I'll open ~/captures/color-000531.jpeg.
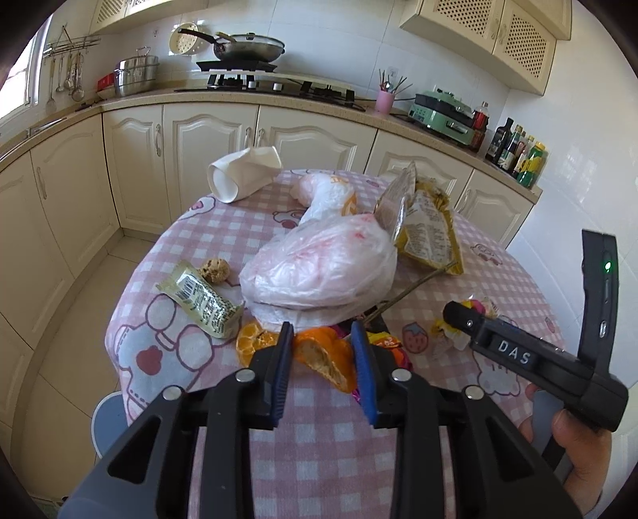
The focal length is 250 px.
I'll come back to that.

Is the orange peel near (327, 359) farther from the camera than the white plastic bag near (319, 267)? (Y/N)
N
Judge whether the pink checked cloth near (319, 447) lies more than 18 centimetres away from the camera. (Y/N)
N
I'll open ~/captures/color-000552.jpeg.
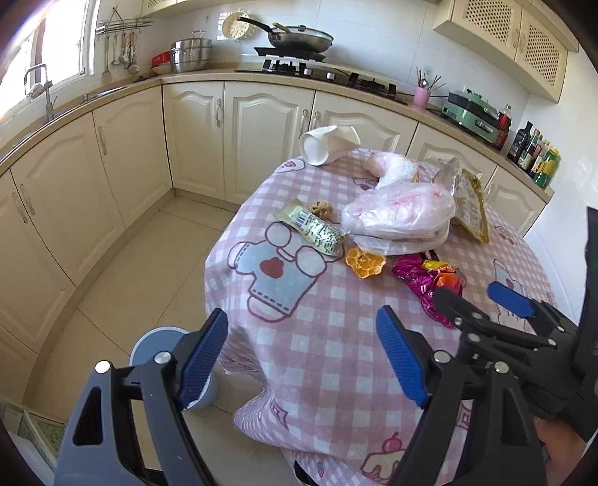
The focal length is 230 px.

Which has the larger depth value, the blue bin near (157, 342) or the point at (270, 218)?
the blue bin near (157, 342)
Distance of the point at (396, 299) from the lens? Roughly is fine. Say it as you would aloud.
nineteen centimetres
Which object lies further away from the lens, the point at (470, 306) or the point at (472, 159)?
the point at (472, 159)
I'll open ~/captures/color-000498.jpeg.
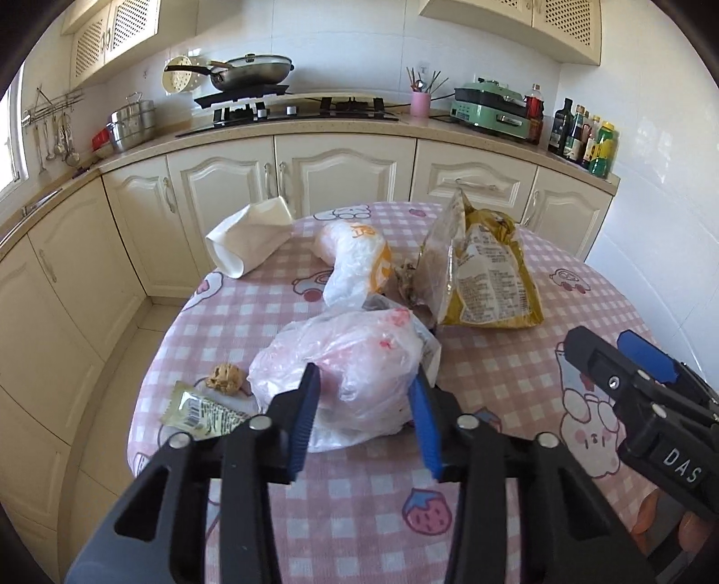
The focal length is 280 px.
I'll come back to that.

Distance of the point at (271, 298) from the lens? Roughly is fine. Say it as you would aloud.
twenty-four centimetres
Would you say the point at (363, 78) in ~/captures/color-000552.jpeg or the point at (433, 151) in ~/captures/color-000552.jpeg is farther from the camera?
the point at (363, 78) in ~/captures/color-000552.jpeg
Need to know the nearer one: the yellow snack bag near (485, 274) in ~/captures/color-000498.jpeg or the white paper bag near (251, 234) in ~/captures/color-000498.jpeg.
the yellow snack bag
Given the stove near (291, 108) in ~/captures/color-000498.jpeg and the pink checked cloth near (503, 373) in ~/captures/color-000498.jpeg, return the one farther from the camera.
the stove
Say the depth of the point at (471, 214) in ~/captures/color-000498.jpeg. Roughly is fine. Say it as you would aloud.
twenty-one centimetres
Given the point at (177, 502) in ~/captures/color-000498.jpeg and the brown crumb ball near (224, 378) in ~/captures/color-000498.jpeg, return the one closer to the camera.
the point at (177, 502) in ~/captures/color-000498.jpeg
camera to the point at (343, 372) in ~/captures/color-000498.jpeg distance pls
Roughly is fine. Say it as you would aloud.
twelve centimetres
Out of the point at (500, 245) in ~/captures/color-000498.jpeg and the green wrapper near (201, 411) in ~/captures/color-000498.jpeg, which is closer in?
the green wrapper near (201, 411) in ~/captures/color-000498.jpeg
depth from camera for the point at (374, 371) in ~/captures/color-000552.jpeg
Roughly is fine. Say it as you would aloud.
fourteen centimetres
